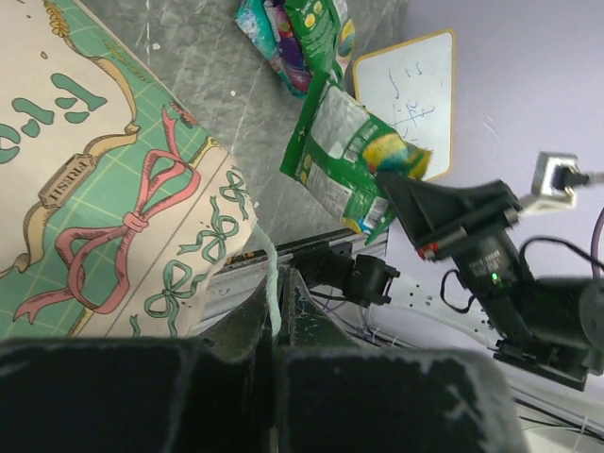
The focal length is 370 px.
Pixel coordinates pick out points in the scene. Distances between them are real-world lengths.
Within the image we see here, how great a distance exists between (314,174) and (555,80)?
22.41 inches

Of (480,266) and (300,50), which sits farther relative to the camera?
(300,50)

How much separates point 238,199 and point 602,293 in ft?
0.947

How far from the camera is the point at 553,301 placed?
29.9 cm

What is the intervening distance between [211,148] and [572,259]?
79.8cm

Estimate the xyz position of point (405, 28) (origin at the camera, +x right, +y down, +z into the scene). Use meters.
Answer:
(0.229, -0.440, 0.804)

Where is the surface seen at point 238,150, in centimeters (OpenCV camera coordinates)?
(-8.5, -10.6, 50.1)

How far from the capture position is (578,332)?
0.908 feet

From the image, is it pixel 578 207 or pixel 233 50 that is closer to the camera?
pixel 233 50

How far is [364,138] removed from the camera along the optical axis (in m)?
0.364

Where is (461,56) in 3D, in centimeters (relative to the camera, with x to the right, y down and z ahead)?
(34.0, -36.8, 77.9)

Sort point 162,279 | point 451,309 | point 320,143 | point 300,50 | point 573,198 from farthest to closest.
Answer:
point 451,309, point 300,50, point 320,143, point 573,198, point 162,279

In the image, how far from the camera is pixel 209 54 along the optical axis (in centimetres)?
43.3

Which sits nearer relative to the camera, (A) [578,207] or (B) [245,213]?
(B) [245,213]

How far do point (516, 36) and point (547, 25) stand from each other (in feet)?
0.165

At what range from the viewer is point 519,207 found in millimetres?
326

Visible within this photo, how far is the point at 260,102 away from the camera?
51.4 cm

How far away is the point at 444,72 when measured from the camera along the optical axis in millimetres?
695

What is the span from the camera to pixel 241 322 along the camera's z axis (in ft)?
0.316

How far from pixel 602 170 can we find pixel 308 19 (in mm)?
605

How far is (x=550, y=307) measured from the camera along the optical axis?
0.985 ft

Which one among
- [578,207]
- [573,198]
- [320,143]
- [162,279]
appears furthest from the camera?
[578,207]

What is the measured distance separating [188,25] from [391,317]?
817mm
